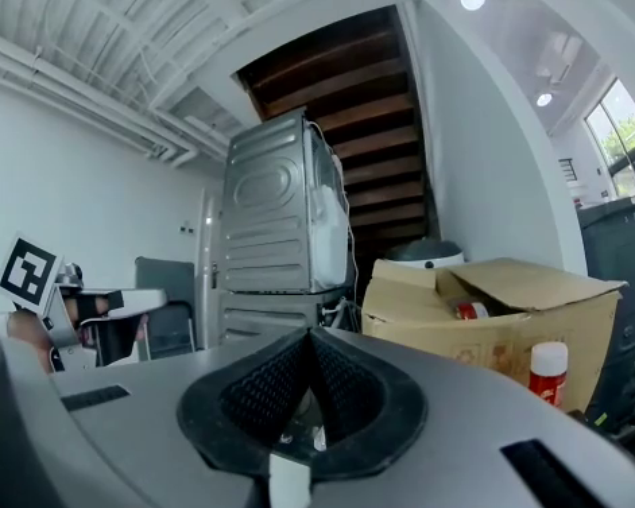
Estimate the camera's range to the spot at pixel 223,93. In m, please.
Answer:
1.200
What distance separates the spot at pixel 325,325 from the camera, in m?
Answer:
0.726
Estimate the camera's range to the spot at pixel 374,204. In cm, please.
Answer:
192.6
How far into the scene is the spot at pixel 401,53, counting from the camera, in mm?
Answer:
934
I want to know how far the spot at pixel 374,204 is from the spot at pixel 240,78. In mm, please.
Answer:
1620
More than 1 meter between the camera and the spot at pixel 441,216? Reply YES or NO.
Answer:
YES.
